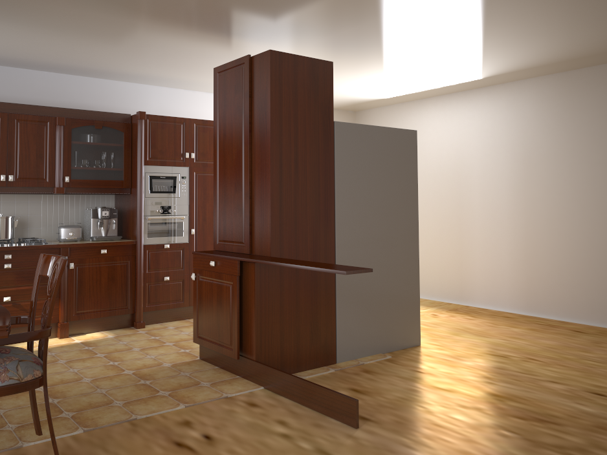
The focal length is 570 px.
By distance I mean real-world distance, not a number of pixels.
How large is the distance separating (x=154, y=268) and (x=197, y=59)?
2.03 meters

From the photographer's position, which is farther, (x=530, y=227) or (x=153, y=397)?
(x=530, y=227)

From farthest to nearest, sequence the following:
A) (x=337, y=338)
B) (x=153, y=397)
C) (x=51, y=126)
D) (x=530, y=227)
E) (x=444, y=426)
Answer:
1. (x=530, y=227)
2. (x=51, y=126)
3. (x=337, y=338)
4. (x=153, y=397)
5. (x=444, y=426)

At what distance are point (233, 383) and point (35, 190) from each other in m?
2.62

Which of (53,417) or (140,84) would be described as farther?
(140,84)

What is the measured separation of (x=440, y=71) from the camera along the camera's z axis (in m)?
5.53

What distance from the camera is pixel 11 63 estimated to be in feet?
16.5

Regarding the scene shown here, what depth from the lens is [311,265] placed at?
322cm

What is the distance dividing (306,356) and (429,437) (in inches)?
49.8

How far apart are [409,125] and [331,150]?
3345 millimetres

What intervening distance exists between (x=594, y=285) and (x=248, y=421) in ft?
12.7

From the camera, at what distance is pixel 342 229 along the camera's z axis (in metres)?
4.21

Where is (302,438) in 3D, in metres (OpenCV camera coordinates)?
(-0.01, 1.03, 2.91)

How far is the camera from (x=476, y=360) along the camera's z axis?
4316 millimetres

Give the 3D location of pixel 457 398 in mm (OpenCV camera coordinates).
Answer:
(909, 1003, 3491)

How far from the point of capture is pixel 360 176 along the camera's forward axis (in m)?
4.31

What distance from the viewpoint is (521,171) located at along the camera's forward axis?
6.02m

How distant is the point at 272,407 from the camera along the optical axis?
11.0ft

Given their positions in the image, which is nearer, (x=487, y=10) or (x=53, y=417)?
(x=53, y=417)

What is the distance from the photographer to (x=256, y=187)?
3.93 m

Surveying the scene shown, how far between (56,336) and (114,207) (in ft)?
4.68

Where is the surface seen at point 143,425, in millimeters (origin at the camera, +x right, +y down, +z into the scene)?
(-834, 1031, 3081)

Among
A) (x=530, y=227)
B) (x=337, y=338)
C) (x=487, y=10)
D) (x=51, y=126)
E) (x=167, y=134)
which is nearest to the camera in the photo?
(x=487, y=10)
